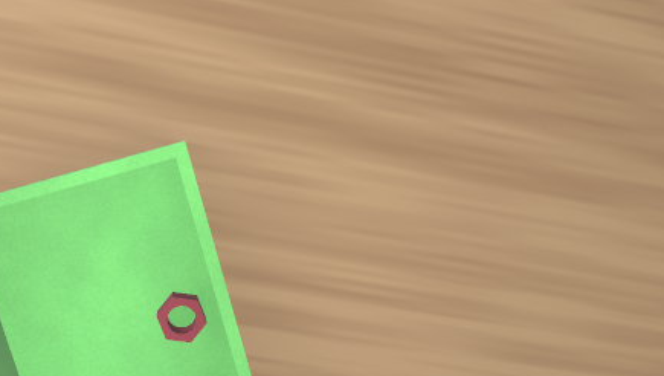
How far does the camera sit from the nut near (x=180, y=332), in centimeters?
Depth: 18.7 cm.
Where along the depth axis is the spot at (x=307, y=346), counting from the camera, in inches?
8.0 in from the camera.
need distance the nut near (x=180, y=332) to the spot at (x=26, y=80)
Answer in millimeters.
roughly 86 mm
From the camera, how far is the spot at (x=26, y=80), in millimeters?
That's 179 mm.
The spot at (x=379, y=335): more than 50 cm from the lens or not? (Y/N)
N
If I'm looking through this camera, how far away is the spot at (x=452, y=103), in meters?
0.209 m, roughly.
